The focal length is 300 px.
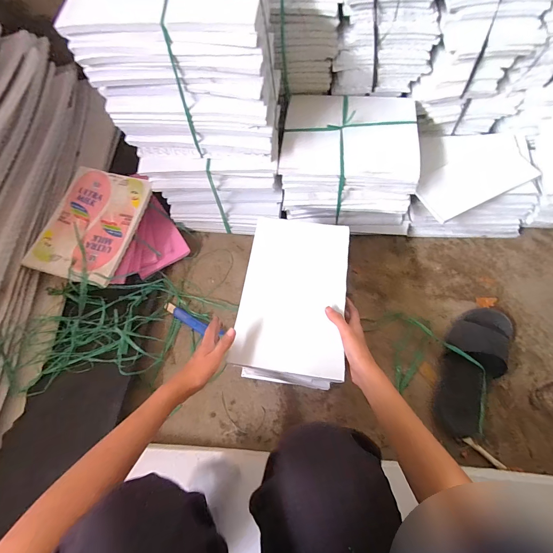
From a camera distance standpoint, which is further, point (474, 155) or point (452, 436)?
point (474, 155)

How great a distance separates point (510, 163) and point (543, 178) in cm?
9.6

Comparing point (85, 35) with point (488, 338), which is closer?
point (85, 35)

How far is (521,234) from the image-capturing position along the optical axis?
0.74 meters

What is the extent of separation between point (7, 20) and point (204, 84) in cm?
80.8

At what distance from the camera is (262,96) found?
18.93 inches

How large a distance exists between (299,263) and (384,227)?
0.31 m

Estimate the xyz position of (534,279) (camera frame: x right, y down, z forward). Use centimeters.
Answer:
(61.2, 0.7, 71.1)

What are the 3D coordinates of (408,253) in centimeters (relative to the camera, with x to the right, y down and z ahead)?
(33.2, -5.8, 75.2)

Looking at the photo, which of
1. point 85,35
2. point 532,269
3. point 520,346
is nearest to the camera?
point 85,35

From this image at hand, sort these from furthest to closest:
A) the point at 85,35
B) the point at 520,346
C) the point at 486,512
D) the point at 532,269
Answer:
the point at 532,269 > the point at 520,346 > the point at 486,512 > the point at 85,35

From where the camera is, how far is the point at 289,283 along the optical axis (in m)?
0.51

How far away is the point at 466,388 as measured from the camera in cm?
60.5

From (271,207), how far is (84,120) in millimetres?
596

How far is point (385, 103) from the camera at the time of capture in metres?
0.65

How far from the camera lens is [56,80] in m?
0.78

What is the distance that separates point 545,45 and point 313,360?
0.72 metres

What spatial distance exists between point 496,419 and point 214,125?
2.599ft

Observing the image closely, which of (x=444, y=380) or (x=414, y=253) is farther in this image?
(x=414, y=253)

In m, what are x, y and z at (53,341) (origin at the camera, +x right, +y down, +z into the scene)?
(-0.468, 0.137, 0.629)

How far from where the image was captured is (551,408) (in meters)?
0.62

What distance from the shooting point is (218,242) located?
0.79 meters

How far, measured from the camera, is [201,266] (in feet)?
2.49
